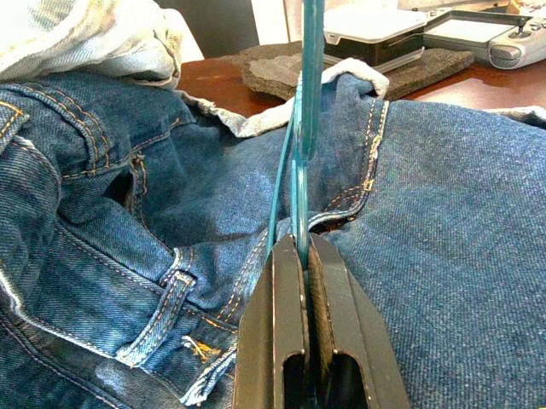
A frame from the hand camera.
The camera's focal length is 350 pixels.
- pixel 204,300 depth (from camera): 5.4in
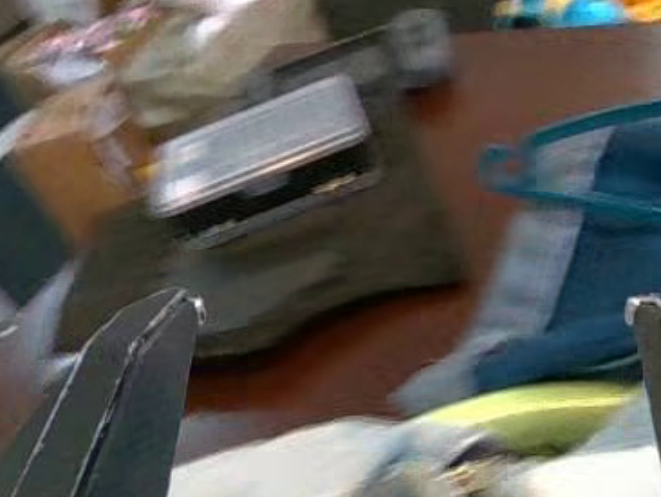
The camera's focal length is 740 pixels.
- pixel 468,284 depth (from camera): 17.0in
